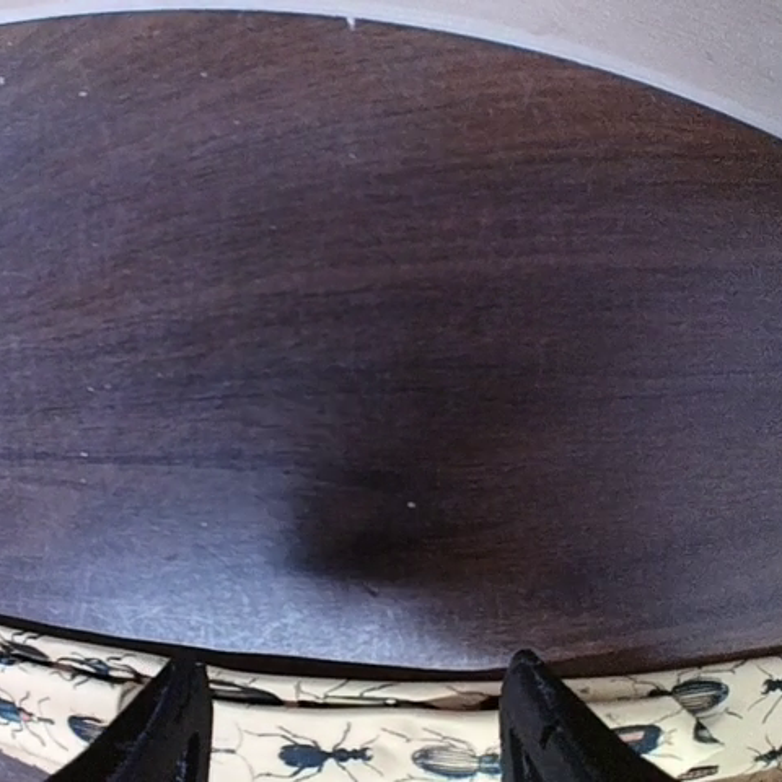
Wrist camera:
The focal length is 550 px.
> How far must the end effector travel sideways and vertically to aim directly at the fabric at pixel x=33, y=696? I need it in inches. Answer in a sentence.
Move 3.8 inches left and 2.0 inches down to align with the fabric.
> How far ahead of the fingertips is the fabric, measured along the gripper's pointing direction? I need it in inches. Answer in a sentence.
I'd say 0.8 inches.
